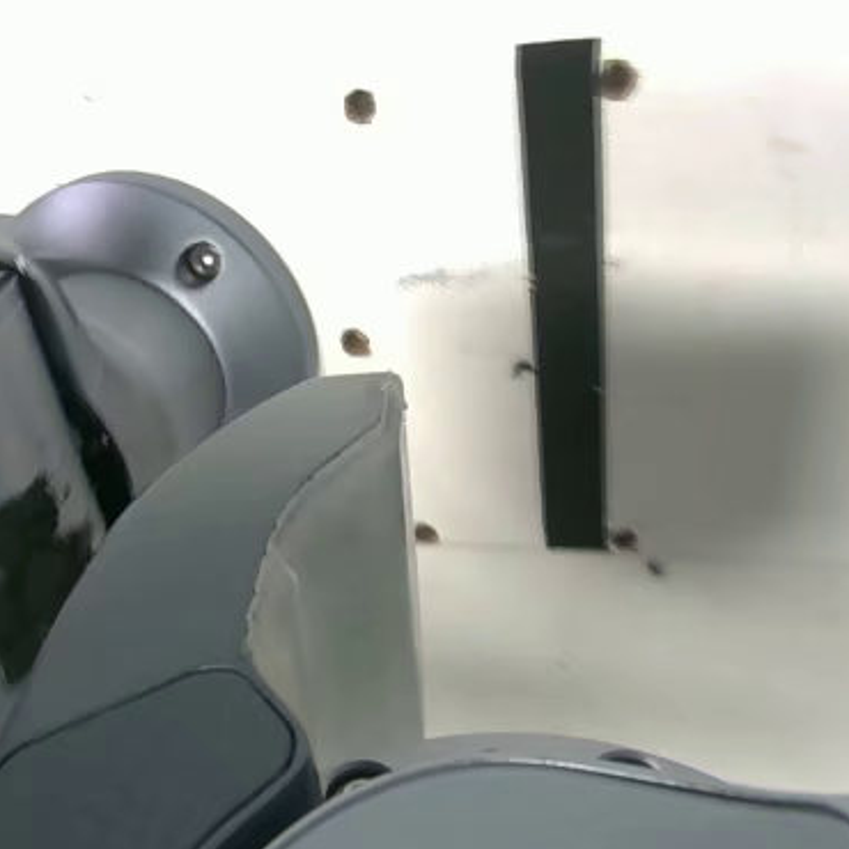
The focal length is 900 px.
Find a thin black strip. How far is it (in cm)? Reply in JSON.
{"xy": [563, 292], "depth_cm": 24.3}
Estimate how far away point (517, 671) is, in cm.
32.0
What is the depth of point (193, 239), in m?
0.25
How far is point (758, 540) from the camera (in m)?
0.27
